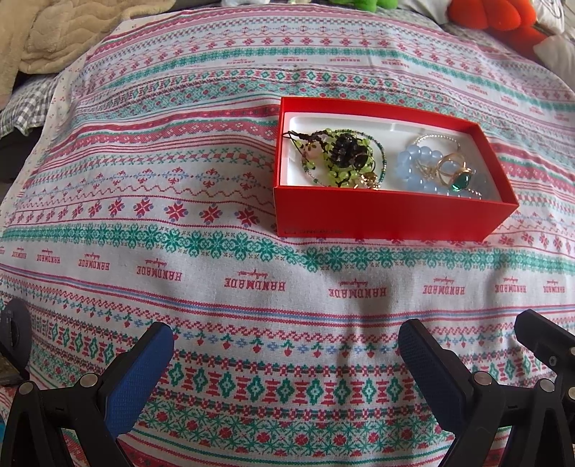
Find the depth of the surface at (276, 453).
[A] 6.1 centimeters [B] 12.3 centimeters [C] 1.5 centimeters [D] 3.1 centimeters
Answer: B
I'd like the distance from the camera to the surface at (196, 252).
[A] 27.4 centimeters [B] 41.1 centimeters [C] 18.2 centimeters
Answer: C
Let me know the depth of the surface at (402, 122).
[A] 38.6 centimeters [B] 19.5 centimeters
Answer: B
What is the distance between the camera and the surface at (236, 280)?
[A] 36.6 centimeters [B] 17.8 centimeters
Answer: B
